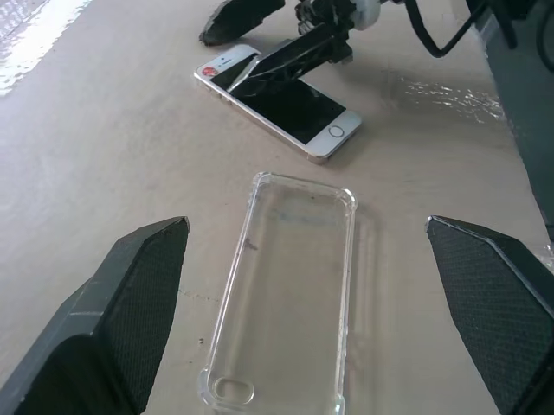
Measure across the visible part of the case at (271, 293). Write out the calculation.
Real size: about 6.3 cm
Edge pixels: (225, 291), (348, 298)
Size in the image = sqrt((348 - 225)^2 + (298 - 291)^2) = 123 px
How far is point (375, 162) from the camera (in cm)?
23.1
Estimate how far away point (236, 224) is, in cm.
19.3
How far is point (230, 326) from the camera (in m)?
0.162
